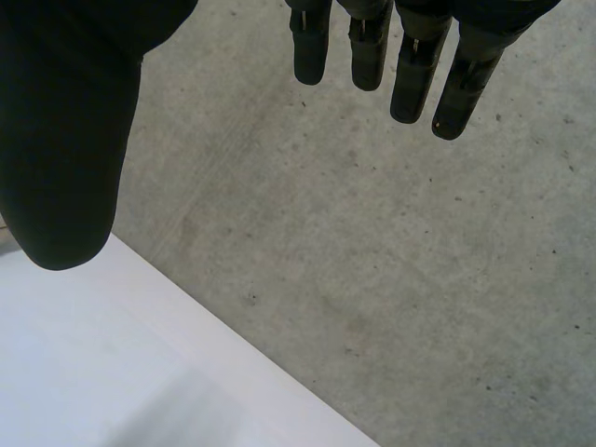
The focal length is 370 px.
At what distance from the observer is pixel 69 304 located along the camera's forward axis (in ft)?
1.590

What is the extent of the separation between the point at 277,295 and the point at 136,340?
267mm

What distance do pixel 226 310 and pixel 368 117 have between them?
1.464 ft

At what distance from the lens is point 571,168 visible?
1.977 ft

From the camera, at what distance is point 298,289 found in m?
0.685

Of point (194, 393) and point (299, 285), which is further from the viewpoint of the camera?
point (299, 285)

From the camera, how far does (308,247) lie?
2.227 feet

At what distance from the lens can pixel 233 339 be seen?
2.219ft

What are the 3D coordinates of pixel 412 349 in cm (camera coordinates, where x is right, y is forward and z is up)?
(21.1, 65.7, -23.2)

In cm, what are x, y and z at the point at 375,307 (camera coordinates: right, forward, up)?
(14.7, 66.4, -15.8)

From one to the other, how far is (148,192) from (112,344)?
33.9 cm

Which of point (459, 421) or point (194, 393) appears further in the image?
point (459, 421)

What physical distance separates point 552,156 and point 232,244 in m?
0.578

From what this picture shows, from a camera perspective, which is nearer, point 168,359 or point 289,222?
point 168,359

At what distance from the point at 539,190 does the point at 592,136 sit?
117mm

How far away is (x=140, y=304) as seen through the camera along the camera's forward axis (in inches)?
23.09

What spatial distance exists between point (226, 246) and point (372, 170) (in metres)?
0.307

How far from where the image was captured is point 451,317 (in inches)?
25.34

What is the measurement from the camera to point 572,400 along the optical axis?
618 millimetres

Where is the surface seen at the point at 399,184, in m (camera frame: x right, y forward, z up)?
(0.186, 0.648, 0.063)

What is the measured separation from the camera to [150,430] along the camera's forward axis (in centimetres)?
38.8
